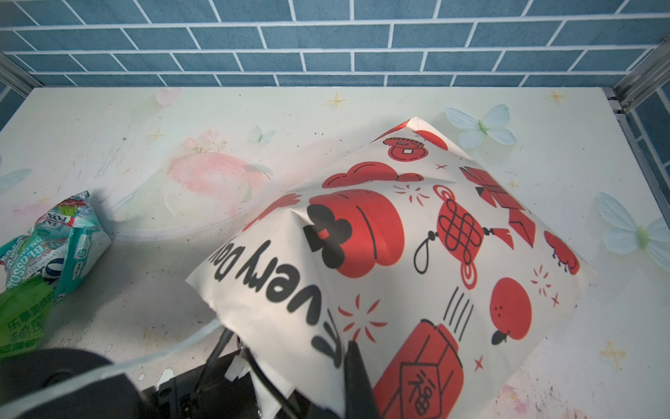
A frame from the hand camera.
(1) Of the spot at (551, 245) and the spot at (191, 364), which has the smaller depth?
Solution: the spot at (551, 245)
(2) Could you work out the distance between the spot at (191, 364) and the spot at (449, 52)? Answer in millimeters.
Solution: 573 mm
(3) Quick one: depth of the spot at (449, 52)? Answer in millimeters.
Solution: 404 mm
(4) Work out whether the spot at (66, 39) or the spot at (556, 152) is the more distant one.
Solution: the spot at (66, 39)
